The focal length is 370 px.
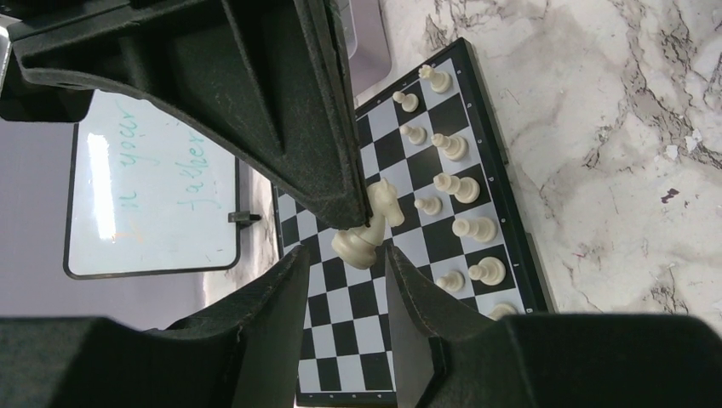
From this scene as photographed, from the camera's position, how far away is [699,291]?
7.92 inches

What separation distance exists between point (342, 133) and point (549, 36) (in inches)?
9.16

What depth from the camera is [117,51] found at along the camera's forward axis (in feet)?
0.399

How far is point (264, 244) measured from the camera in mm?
494

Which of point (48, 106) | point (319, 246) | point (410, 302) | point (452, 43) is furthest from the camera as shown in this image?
point (319, 246)

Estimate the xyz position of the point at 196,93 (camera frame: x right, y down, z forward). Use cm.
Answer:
(-5.7, -3.9, 12.5)

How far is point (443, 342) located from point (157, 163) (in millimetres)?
541

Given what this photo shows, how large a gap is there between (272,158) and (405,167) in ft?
0.693

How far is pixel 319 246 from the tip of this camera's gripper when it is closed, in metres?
0.247

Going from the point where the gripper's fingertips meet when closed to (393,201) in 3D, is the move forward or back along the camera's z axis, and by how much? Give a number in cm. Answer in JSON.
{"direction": "back", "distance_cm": 2.0}

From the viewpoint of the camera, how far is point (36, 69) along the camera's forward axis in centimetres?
11.8

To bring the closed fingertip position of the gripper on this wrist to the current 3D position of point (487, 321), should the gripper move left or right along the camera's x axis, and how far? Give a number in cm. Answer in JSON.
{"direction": "right", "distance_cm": 3.2}

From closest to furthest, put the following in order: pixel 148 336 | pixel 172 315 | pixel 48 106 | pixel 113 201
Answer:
pixel 148 336
pixel 48 106
pixel 113 201
pixel 172 315

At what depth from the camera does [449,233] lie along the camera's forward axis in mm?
290

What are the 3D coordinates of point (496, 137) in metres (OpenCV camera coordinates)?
(0.100, -0.054, 0.278)

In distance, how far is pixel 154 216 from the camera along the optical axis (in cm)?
48.3

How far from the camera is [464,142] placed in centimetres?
28.6

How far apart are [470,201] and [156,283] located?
528mm

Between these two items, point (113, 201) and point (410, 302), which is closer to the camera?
point (410, 302)

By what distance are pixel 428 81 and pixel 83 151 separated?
0.458 m

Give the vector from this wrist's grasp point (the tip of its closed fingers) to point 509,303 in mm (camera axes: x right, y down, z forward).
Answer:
(107, 47, 104)

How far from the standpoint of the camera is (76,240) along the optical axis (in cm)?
45.6

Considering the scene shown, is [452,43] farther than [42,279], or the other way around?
[42,279]

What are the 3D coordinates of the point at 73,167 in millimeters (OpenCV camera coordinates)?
(-379, -54, 475)

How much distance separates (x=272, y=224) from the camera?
48.8 centimetres

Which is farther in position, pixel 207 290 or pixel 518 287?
pixel 207 290

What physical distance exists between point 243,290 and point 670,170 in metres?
0.246
